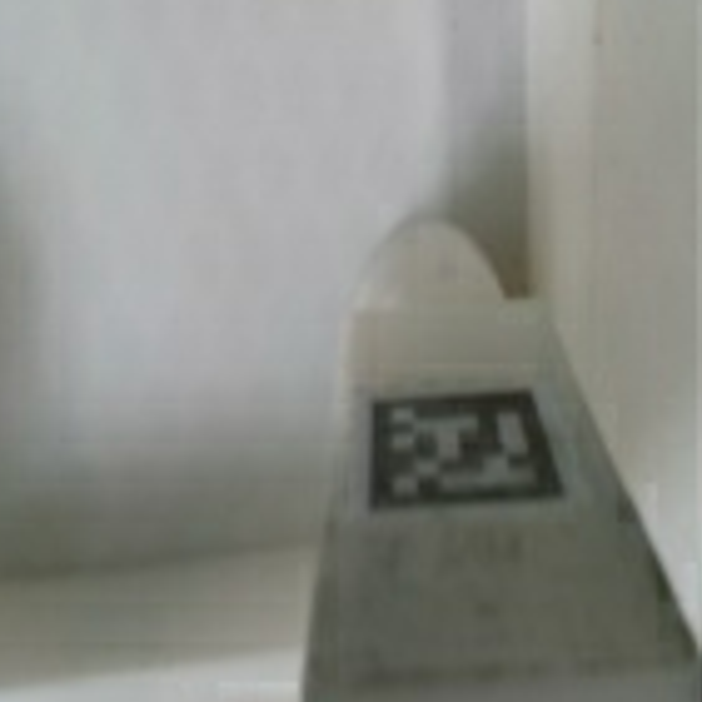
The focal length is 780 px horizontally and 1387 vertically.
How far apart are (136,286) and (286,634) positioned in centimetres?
4.8

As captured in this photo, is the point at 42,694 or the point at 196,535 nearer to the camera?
the point at 42,694

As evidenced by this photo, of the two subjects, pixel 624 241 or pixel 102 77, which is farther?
pixel 102 77

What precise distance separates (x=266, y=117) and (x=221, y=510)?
45 mm

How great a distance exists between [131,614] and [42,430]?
28 mm

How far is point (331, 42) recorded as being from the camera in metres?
0.146

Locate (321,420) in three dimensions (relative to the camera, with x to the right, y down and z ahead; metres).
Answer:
(-0.006, 0.008, 0.157)

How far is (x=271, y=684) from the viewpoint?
137 millimetres

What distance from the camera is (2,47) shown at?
14.8cm

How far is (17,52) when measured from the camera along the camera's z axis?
14.8 cm

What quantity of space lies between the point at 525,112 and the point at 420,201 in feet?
0.072

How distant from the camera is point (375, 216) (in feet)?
0.496

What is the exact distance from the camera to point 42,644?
0.484 ft

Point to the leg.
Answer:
(485,555)

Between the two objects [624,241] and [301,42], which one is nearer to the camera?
[624,241]

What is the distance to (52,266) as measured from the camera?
154 mm

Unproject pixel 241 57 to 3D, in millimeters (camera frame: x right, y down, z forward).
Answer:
(-20, -30, 147)

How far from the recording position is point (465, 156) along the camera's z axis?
0.488 feet
